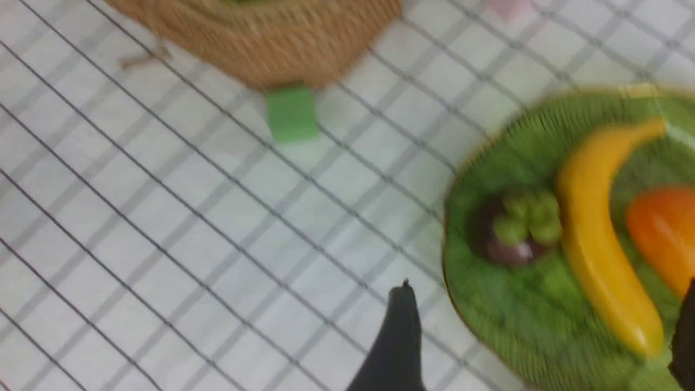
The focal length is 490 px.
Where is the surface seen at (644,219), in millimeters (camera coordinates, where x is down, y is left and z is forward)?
(10, -191, 331)

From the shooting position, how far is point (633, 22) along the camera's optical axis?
41.3 cm

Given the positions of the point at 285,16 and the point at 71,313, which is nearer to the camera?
the point at 285,16

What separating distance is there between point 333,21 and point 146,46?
24.1 cm

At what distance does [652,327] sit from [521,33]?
0.823 ft

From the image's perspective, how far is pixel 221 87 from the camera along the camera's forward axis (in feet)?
1.474

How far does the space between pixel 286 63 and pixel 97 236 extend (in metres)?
0.230

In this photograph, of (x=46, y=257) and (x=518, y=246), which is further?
(x=46, y=257)

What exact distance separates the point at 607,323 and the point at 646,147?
5.41 inches

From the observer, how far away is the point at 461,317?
13.58 inches

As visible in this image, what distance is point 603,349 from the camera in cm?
34.6

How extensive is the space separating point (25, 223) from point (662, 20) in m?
0.576

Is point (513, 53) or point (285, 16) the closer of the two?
point (285, 16)

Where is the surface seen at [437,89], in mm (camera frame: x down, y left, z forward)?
(-98, -68, 418)

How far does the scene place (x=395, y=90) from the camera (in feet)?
1.384

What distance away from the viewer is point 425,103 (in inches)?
16.45

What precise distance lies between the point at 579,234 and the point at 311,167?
213 millimetres

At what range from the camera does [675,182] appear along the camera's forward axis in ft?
1.215

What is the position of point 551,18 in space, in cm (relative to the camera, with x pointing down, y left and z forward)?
(-15.7, -16.4, 41.8)

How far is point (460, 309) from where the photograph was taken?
0.345 m

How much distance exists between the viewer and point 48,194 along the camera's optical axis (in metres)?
0.445
